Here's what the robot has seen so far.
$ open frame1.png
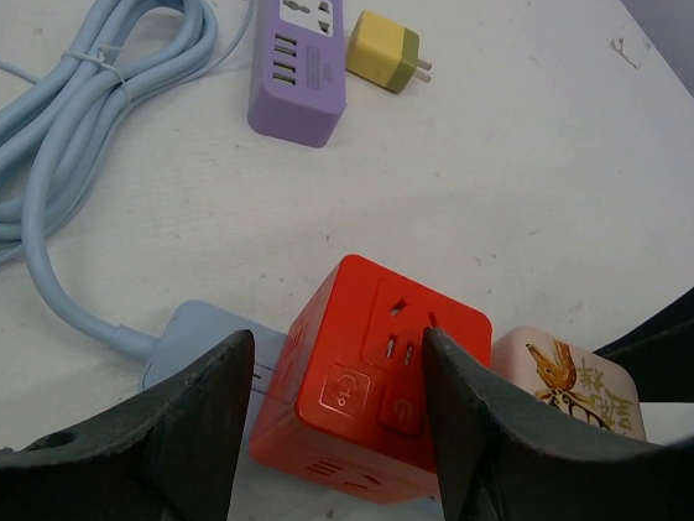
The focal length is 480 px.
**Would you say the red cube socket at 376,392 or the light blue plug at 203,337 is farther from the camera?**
I think the light blue plug.

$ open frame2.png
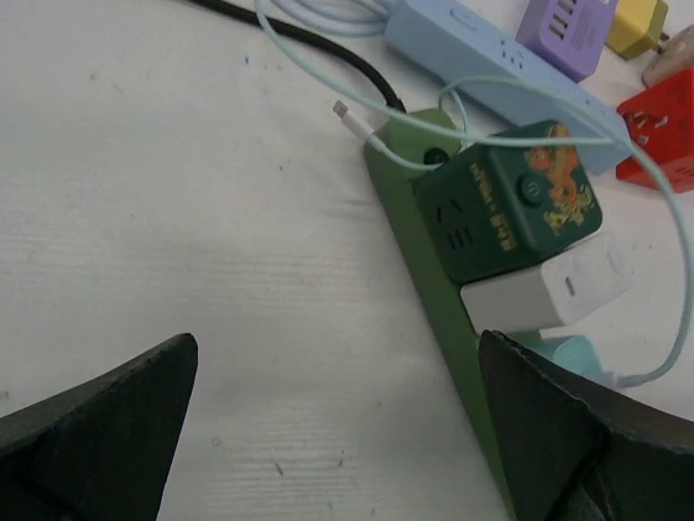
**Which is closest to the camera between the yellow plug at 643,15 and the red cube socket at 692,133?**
The red cube socket is nearer.

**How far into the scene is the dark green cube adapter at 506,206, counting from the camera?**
I'd say 195 mm.

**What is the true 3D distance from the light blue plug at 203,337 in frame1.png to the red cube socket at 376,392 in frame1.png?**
Roughly 86 mm.

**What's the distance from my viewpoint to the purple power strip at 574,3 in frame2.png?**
Depth: 309 mm.

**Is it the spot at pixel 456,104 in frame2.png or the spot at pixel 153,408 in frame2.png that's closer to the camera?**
Looks like the spot at pixel 153,408 in frame2.png.

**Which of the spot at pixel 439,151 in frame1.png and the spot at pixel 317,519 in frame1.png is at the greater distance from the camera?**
That would be the spot at pixel 439,151 in frame1.png.

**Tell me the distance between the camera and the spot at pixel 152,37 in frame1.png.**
The camera is 276 mm from the spot at pixel 152,37 in frame1.png.

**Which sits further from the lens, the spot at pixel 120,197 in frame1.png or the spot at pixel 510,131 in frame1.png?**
Looks like the spot at pixel 510,131 in frame1.png.

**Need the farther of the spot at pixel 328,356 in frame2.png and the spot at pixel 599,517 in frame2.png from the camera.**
That would be the spot at pixel 328,356 in frame2.png.

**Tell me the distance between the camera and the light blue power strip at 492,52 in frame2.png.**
Depth: 268 mm.

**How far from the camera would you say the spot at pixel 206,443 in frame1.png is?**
About 103 mm.

